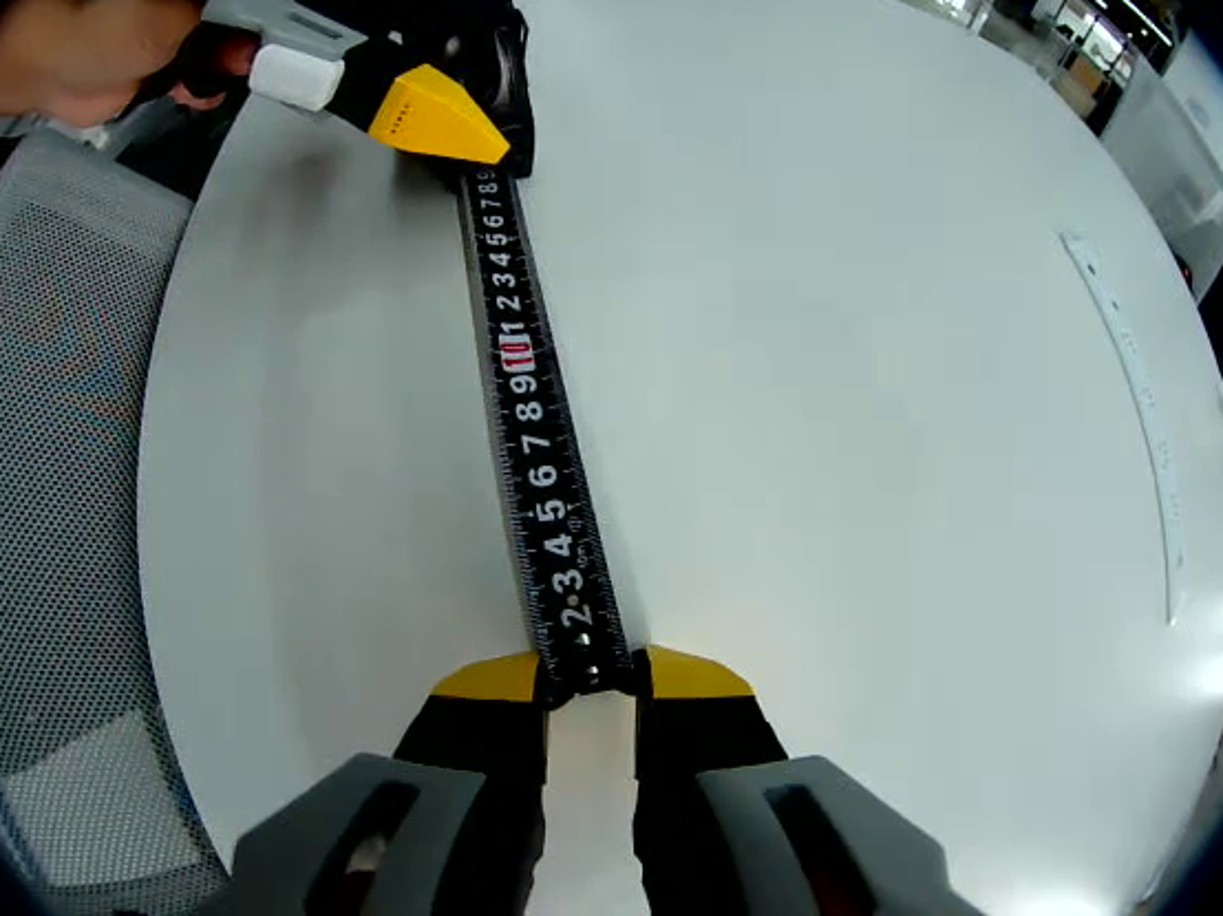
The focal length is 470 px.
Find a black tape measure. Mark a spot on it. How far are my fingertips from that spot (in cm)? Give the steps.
Where the fingertips would meet: at (606, 633), depth: about 12.5 cm
Black tape measure: at (568, 594), depth: about 10.7 cm
Forward = object depth - fingertip depth = 10.7 - 12.5 = -1.8 cm
Right of the fingertips: about -1.0 cm
Down from the fingertips: about -2.0 cm
Straight-line distance = sqrt(forward^2 + right^2 + down^2) = sqrt((-1.8)^2 + (-1.0)^2 + (-2.0)^2) = 2.9 cm
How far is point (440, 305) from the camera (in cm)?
16.2
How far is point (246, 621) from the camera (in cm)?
12.8
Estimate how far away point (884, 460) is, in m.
0.140
